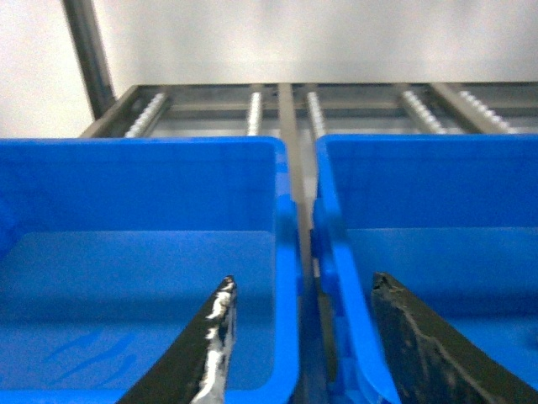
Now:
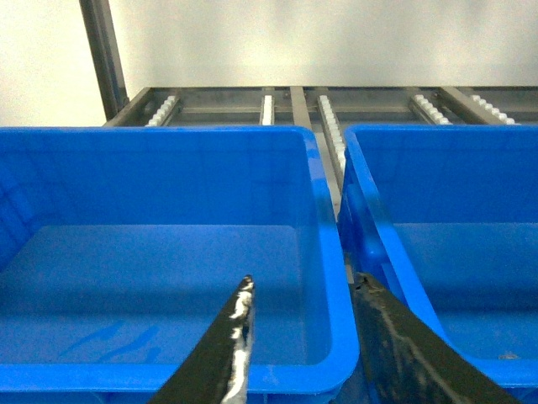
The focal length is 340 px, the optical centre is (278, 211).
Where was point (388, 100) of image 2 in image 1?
[377, 97]
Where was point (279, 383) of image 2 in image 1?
out of view
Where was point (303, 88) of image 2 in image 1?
[291, 85]
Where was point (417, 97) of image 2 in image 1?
[406, 93]
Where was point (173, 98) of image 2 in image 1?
[161, 95]
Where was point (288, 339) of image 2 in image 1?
[258, 346]
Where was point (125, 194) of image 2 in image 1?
[105, 202]
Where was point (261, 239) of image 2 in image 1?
[239, 245]
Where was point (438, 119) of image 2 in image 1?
[425, 116]
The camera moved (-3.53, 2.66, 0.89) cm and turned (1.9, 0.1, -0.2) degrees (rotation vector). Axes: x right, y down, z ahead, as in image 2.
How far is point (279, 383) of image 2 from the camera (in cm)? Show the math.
Match in image 1: out of view, so can't triangulate
Depth by eye ≈ 17.5 cm
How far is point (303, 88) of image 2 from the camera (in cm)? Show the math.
Match in image 1: (291, 85)
Lens distortion: small
With the camera's turn undone = (291, 85) rotated by (-1.9, -0.1, 0.2) degrees = (291, 98)
Parallax in x = 291 − 303 = -12 px
Pixels from centre = 291 − 278 = 13 px
Depth = (focal length × move right − pixels from centre × move ahead) / parallax = (340 × (-3.53) − 13 × 0.89) / (-12) = (-1200.2 − 11.57) / (-12) = -1211.77 / (-12) = 101.0 cm
